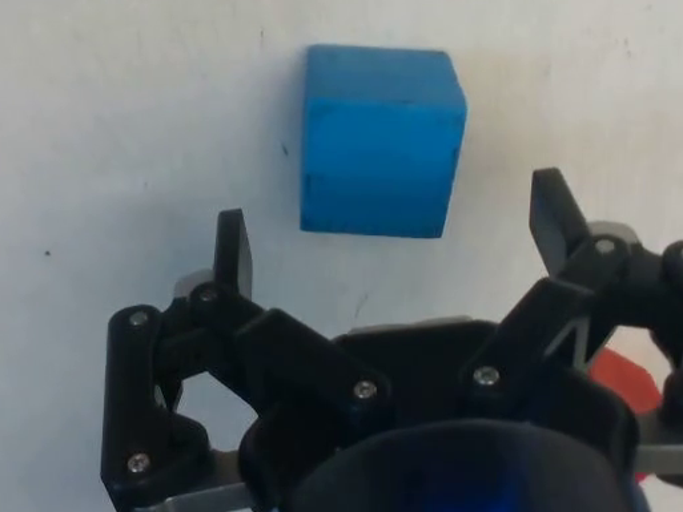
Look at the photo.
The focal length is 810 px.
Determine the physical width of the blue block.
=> For the blue block, the width is 5.1 cm.
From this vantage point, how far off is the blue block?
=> Along the camera's viewing axis, the blue block is 25.8 cm out.
